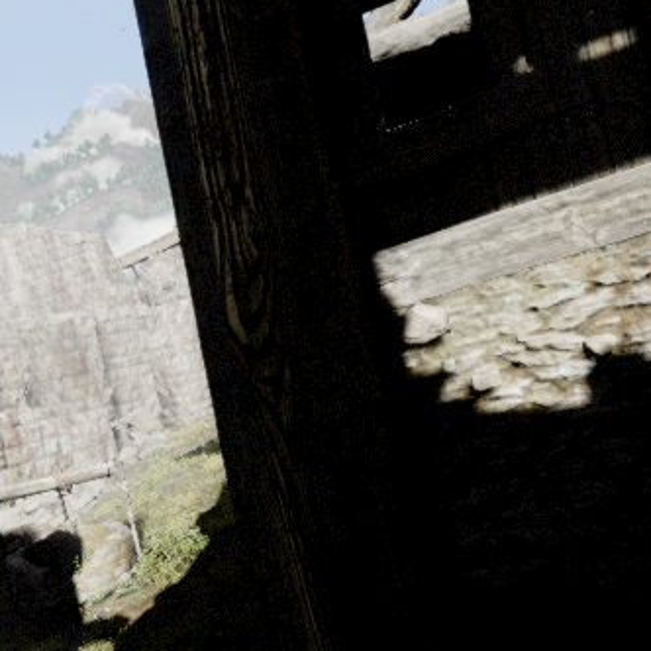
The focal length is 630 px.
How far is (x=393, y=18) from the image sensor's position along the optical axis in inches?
360

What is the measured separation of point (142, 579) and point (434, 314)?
23.6 ft

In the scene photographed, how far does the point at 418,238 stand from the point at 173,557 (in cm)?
658

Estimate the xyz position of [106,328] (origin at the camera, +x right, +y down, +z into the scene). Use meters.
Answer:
(-8.79, 0.24, 25.09)

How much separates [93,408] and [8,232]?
1948 cm

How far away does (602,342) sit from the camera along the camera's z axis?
423 centimetres

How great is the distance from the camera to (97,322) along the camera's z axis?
24724 millimetres

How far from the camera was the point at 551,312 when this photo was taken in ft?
14.3

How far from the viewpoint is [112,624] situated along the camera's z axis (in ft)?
25.3

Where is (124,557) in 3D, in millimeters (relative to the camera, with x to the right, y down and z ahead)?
(-3260, 3764, 9538)

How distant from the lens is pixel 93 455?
55.2 ft

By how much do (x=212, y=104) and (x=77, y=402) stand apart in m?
16.0

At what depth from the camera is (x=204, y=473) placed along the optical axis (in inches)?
537

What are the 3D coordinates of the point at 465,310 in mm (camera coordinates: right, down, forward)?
(959, -69, 4458)

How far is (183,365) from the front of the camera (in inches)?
817

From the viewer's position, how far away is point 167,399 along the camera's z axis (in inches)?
825
